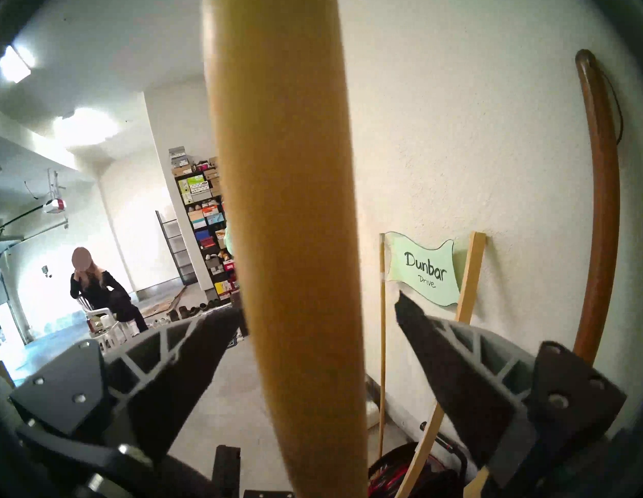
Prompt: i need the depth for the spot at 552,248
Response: It's roughly 302 mm from the lens.

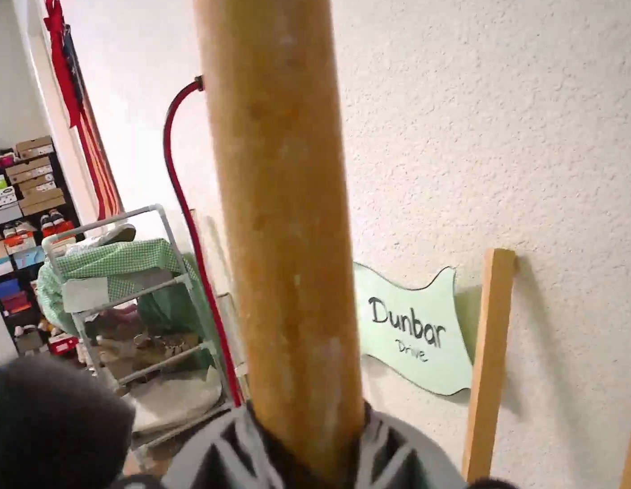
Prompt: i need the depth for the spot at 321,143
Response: It's roughly 88 mm from the lens.

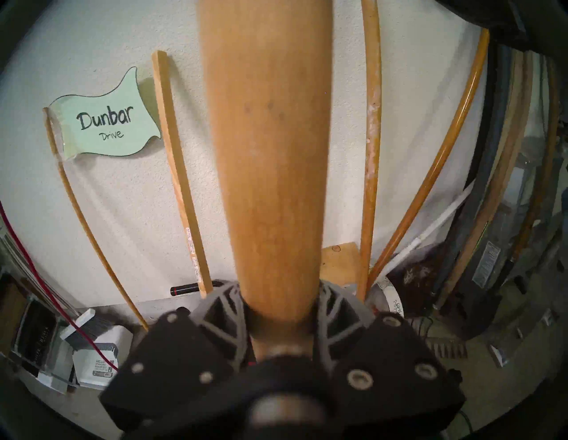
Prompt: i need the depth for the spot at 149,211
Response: It's roughly 505 mm from the lens.

